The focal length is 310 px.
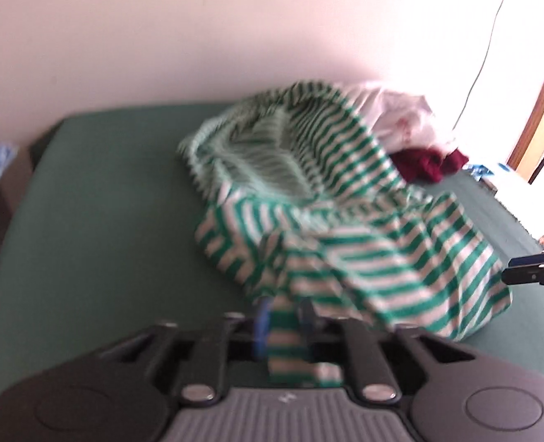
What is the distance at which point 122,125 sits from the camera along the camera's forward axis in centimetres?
47.1

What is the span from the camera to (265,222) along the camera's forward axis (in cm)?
28.7

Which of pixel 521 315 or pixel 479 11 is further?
pixel 479 11

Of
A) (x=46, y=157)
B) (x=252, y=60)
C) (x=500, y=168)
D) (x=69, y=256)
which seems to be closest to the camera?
(x=69, y=256)

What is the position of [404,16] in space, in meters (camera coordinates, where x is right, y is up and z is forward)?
(0.318, 0.511, 0.588)

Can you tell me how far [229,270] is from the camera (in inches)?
10.39

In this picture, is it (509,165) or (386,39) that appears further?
(509,165)

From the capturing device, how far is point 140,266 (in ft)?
0.86

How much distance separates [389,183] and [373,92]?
0.20m

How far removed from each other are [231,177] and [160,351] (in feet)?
1.03

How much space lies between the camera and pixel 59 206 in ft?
0.98

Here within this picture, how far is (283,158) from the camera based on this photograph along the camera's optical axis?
1.373 ft

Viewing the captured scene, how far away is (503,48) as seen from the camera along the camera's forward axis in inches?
28.75

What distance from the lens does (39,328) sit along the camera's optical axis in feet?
0.62

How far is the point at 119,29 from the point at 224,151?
1.080 ft

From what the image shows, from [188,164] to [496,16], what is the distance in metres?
1.05

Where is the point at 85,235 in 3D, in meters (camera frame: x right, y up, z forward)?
(-0.194, -0.014, 0.276)

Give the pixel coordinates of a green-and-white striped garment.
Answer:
[363,242]

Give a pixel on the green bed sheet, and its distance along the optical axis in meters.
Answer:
(115, 221), 0.298 meters
